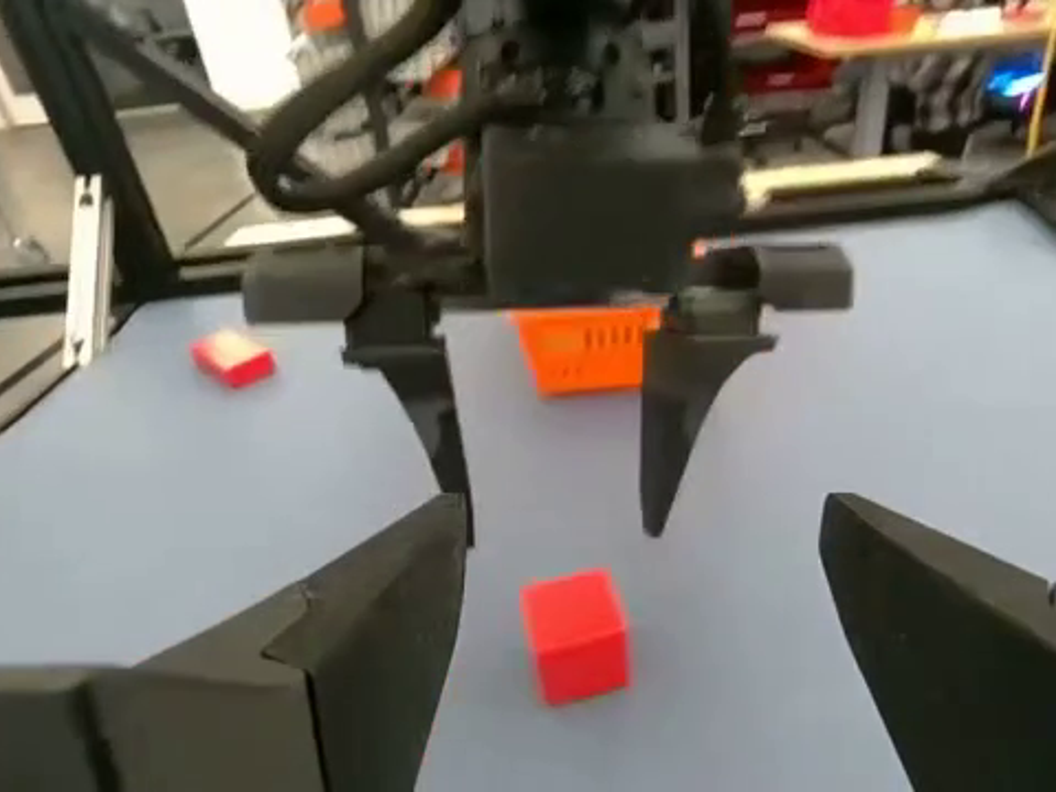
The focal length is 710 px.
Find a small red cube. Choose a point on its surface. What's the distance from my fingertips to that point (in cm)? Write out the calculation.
Where the fingertips would meet: at (644, 518), depth ≈ 10.9 cm
Small red cube: at (575, 617), depth ≈ 23.5 cm
Forward = object depth - fingertip depth = 23.5 - 10.9 = 12.6 cm
Right of the fingertips ≈ -1.0 cm
Down from the fingertips ≈ 5.4 cm
Distance = sqrt(forward^2 + right^2 + down^2) = sqrt(12.6^2 + (-1.0)^2 + 5.4^2) = 13.7 cm
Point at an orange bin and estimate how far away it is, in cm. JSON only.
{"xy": [584, 342], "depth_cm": 38.2}
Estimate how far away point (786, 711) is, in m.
0.227
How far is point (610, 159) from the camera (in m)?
0.161
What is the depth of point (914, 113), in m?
2.642
